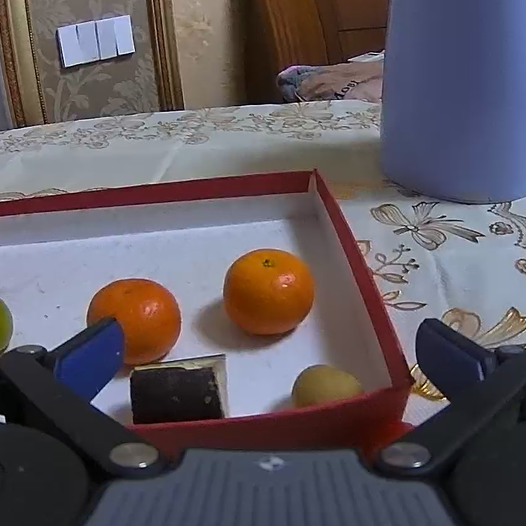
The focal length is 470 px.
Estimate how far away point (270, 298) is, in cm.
20.7
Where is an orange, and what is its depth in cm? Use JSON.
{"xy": [267, 285], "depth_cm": 20.9}
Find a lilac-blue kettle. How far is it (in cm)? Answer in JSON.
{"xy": [470, 97], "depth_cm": 31.1}
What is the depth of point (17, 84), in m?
0.841
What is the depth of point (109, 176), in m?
0.427
